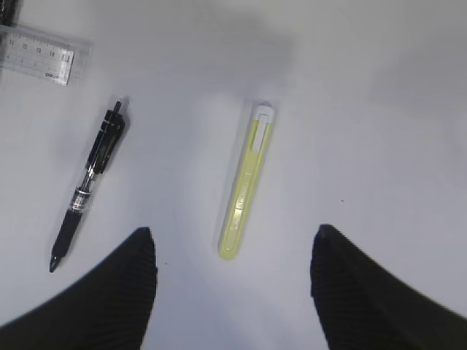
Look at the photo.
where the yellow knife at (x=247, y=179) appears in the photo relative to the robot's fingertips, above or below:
above
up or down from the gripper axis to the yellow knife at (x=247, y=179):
down
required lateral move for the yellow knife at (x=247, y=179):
right
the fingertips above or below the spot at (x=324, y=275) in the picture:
above
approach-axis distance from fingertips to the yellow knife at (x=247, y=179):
0.150 m
